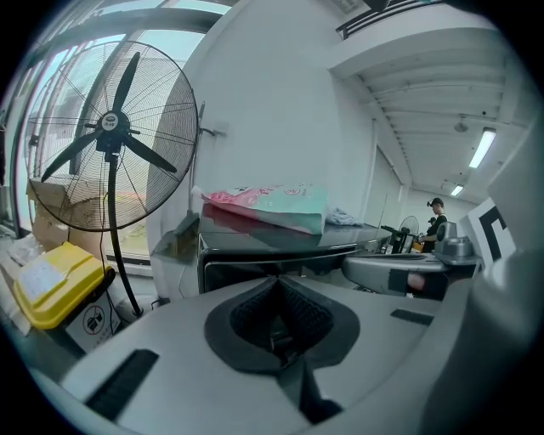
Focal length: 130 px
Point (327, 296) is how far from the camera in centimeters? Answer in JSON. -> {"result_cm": 6.8}
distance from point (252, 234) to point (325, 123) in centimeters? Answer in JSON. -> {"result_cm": 130.2}
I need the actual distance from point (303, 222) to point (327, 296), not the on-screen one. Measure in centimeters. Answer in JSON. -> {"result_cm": 10.2}
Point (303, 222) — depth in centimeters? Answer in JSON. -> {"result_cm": 16.1}
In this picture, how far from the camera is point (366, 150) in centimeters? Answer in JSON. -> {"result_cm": 141.3}
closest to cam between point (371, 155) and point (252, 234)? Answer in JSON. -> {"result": "point (252, 234)"}
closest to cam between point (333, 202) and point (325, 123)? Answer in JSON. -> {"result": "point (325, 123)"}
